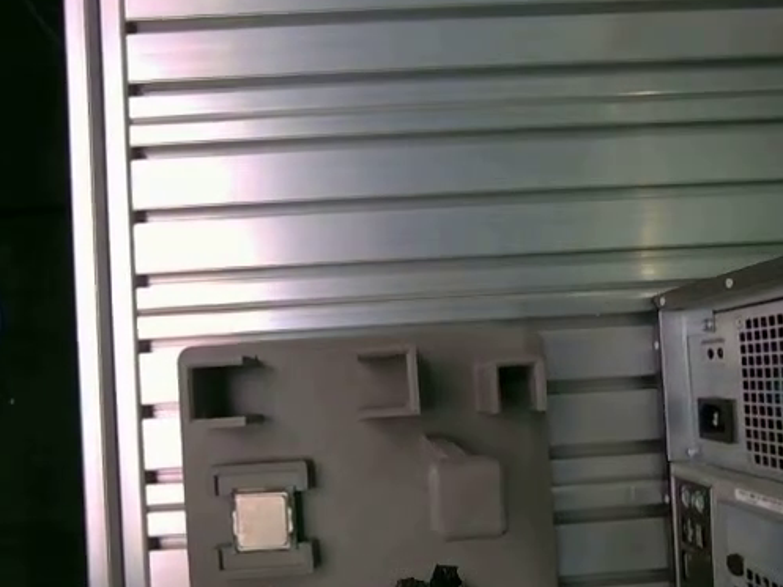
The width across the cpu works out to 3.4 cm.
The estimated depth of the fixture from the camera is 37.5 cm.
